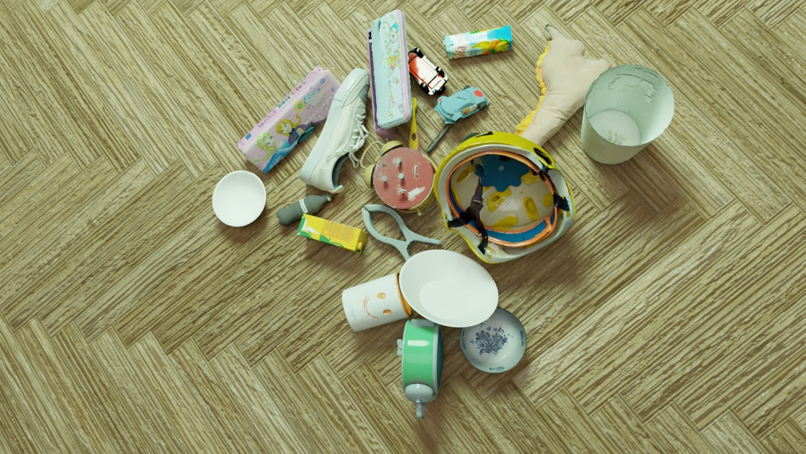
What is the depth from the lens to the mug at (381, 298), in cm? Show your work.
Edge pixels: (344, 314), (402, 295)
Actual size parallel to the image plane: about 10.8 cm
Apparent size = sqrt((402 - 344)^2 + (314 - 295)^2) = 61 px
Focal length: about 580 px
Distance from the camera = focal length * actual size / apparent size = 580 * 10.8 / 61 = 102.7 cm
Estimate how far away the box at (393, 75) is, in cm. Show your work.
Edge pixels: (383, 15), (394, 139)
Actual size parallel to the image plane: about 23.0 cm
Apparent size = sqrt((394 - 383)^2 + (139 - 15)^2) = 124 px
Distance from the camera = focal length * actual size / apparent size = 580 * 23.0 / 124 = 107.6 cm
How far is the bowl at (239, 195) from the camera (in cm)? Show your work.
Edge pixels: (239, 170), (239, 227)
Actual size parallel to the image plane: about 11.2 cm
Apparent size = 227 - 170 = 57 px
Distance from the camera = focal length * actual size / apparent size = 580 * 11.2 / 57 = 114.0 cm
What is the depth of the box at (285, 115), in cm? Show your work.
Edge pixels: (248, 161), (336, 77)
Actual size parallel to the image plane: about 23.8 cm
Apparent size = sqrt((336 - 248)^2 + (161 - 77)^2) = 122 px
Distance from the camera = focal length * actual size / apparent size = 580 * 23.8 / 122 = 113.1 cm
